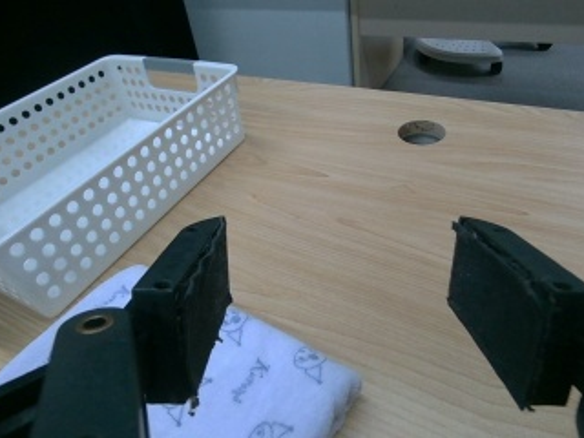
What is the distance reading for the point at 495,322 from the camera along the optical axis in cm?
8.0

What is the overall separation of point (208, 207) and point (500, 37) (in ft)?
4.004

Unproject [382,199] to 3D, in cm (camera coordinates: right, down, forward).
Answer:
(8.0, -1.7, 34.6)

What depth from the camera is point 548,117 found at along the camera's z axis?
40.3cm

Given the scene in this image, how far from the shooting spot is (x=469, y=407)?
8.32 inches

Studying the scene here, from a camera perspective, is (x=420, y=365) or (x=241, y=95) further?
(x=241, y=95)

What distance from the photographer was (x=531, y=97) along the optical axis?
1.480m

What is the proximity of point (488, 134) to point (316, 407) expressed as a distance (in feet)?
1.079

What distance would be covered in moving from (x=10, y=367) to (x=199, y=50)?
1647 millimetres

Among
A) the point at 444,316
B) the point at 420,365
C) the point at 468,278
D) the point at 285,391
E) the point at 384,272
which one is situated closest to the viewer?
the point at 468,278

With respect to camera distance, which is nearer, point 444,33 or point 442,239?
point 442,239

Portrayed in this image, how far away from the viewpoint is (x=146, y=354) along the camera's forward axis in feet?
0.235

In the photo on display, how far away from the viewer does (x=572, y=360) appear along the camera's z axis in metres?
0.067

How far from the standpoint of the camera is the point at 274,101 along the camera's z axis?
0.518m

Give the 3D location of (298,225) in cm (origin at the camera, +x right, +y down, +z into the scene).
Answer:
(0.6, 0.5, 33.8)

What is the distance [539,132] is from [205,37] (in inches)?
59.64

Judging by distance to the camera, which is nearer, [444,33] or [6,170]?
[6,170]

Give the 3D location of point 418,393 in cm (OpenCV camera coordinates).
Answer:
(7.2, 9.9, 22.1)

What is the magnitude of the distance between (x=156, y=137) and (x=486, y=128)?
0.323m

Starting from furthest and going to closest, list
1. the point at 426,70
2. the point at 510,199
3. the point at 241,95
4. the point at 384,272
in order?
the point at 426,70
the point at 241,95
the point at 510,199
the point at 384,272

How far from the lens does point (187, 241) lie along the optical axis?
9.0 centimetres

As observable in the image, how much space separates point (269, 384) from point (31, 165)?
390 millimetres

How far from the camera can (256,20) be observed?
148.5 centimetres
